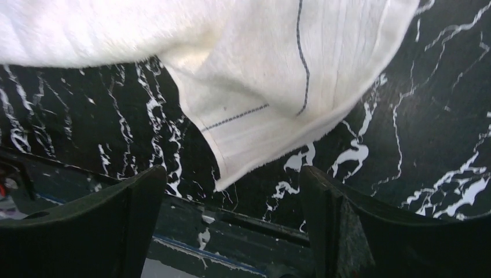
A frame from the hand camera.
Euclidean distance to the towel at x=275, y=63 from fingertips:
7.3 centimeters
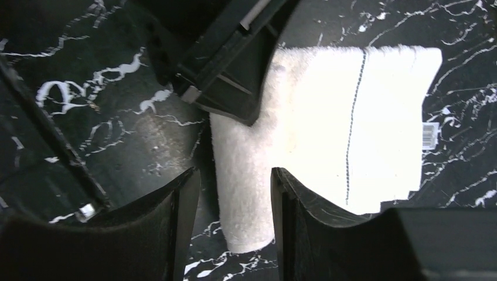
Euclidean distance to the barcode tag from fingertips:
23.8 centimeters
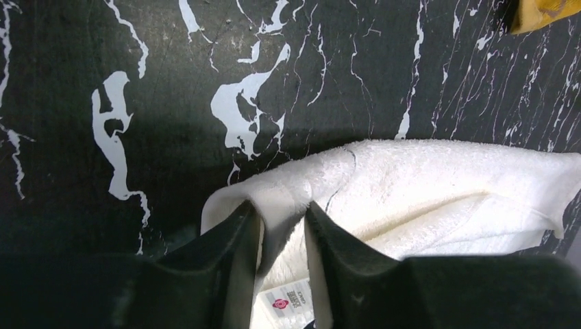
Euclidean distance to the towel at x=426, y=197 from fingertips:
14.6 centimeters
